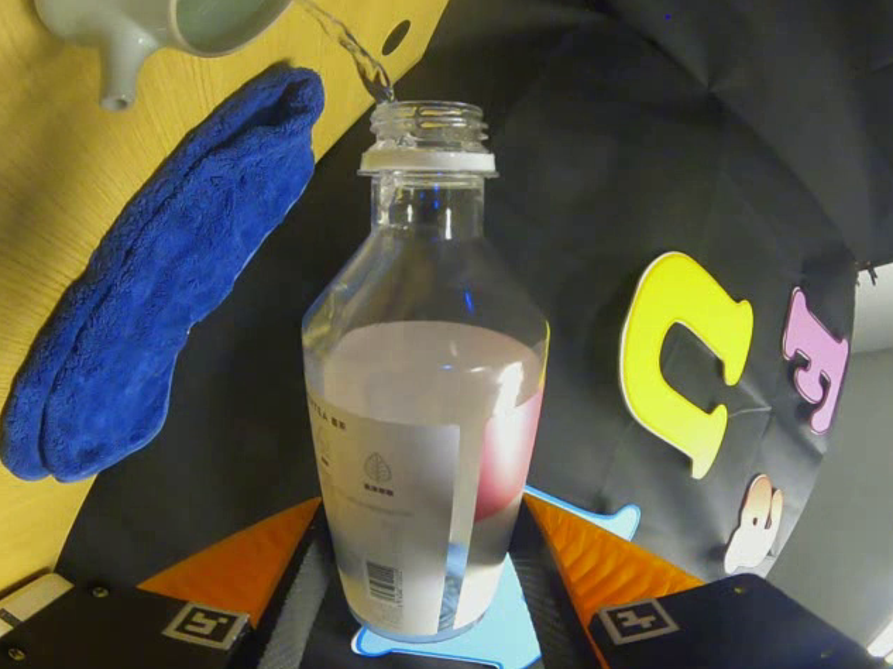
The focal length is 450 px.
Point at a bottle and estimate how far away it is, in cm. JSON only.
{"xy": [423, 323], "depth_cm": 8.5}
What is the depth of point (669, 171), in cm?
60.5
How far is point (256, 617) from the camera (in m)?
0.068
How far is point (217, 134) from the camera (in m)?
0.304
